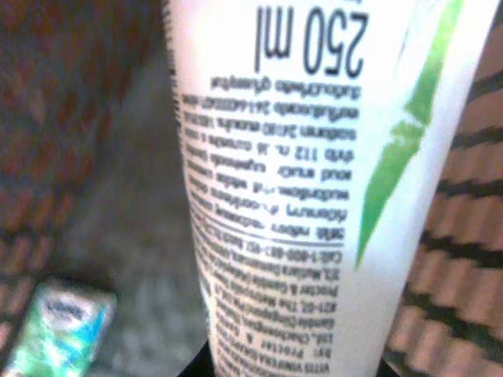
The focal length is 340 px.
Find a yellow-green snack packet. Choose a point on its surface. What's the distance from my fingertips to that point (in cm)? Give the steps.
Where the fingertips would meet: at (288, 309), depth ~ 9.5 cm
Yellow-green snack packet: at (72, 310), depth ~ 30.0 cm
Ahead = object depth - fingertip depth = 30.0 - 9.5 = 20.5 cm
Right of the fingertips ~ -19.4 cm
Down from the fingertips ~ 7.4 cm
Distance = sqrt(ahead**2 + right**2 + down**2) = sqrt(20.5**2 + (-19.4)**2 + 7.4**2) = 29.2 cm
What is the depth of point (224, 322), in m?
0.064
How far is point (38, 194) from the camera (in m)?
0.269
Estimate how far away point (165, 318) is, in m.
0.315
